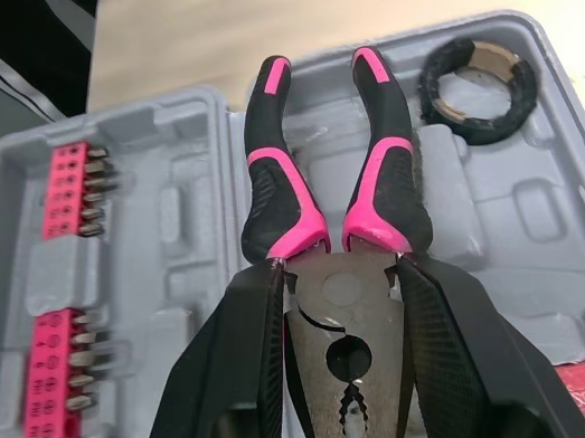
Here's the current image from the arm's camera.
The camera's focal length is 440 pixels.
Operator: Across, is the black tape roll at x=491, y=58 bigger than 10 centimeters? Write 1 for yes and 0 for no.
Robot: 0
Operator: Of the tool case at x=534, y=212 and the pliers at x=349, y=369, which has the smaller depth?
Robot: The pliers.
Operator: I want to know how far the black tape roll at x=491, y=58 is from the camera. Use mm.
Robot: 177 millimeters.
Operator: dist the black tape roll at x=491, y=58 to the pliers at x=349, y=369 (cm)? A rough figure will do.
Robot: 15 centimeters.
